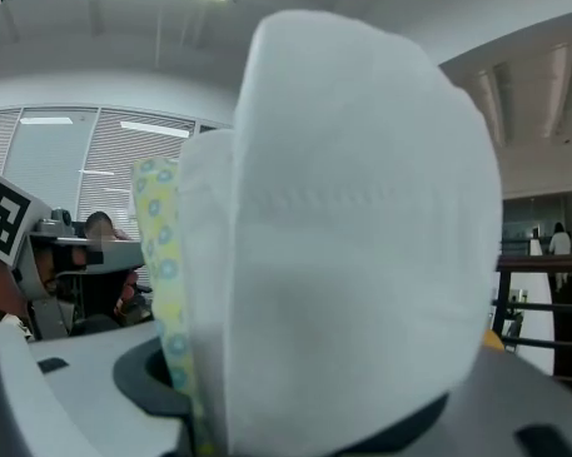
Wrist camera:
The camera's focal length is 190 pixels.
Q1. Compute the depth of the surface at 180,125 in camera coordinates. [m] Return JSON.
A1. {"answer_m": 1.57}

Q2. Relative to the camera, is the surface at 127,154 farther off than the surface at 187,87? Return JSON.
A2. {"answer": false}

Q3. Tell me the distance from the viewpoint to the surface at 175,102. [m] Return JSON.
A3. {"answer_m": 1.52}

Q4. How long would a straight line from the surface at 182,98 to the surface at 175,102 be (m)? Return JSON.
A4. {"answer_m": 0.08}

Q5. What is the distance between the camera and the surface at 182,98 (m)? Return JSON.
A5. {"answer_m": 1.55}

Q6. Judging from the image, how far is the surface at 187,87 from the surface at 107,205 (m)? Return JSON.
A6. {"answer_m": 1.46}

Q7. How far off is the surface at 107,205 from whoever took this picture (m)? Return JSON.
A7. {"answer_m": 1.24}

